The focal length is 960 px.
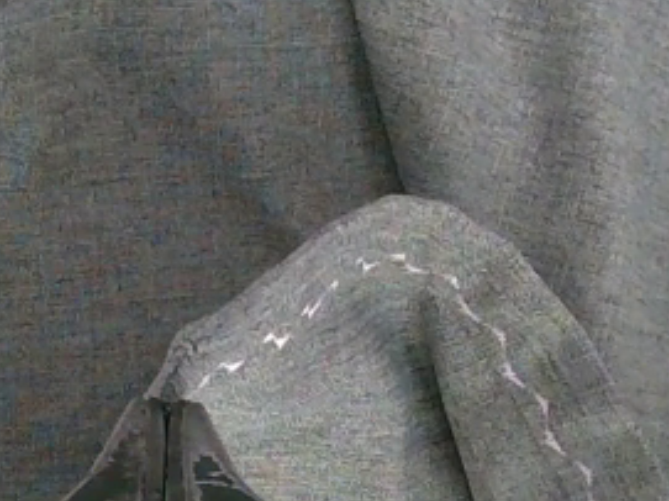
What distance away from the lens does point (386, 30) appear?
0.888 feet

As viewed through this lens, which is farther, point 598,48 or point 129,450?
point 598,48

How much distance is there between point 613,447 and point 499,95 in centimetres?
10.5

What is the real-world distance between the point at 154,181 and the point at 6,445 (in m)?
0.082

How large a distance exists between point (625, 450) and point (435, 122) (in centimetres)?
10.1

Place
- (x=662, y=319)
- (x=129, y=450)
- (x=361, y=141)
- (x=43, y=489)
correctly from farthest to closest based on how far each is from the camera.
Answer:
(x=662, y=319), (x=361, y=141), (x=43, y=489), (x=129, y=450)

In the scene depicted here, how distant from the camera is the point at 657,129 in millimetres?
315

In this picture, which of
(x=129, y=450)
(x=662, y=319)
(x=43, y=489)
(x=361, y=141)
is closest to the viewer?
(x=129, y=450)

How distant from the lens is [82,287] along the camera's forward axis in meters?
0.257

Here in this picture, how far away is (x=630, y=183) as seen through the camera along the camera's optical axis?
30.0 cm

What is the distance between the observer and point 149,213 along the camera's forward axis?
0.260 meters

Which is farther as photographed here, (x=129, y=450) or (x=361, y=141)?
(x=361, y=141)

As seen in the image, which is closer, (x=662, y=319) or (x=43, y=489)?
(x=43, y=489)

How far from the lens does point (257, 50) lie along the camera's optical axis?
26.6 cm

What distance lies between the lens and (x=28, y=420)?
25.2 centimetres

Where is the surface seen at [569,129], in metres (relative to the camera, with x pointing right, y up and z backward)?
(0.066, 0.034, -0.293)

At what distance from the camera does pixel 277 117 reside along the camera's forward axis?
270 mm

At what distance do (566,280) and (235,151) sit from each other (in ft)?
0.339

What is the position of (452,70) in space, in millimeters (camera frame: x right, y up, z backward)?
(32, 50, -278)

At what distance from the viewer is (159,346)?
267 millimetres

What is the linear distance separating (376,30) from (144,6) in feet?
0.210

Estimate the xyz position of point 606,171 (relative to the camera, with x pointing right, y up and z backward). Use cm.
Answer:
(7.6, 2.2, -29.2)

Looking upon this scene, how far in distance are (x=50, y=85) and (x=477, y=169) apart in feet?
0.403
